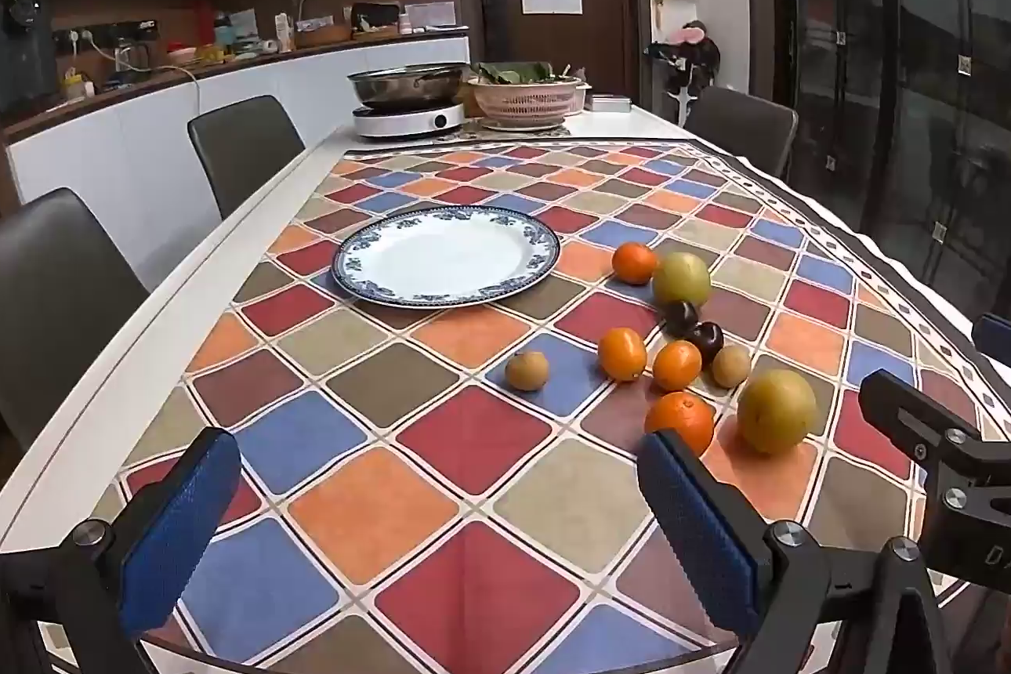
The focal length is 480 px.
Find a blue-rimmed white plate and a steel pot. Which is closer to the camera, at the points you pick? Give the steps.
Blue-rimmed white plate: pixel (445, 255), depth: about 47.1 cm
Steel pot: pixel (410, 100), depth: about 94.8 cm
Depths: 47.1 < 94.8
Closer: blue-rimmed white plate
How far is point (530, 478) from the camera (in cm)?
23.9
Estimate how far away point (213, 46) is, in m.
1.892
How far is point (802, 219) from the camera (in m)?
0.504
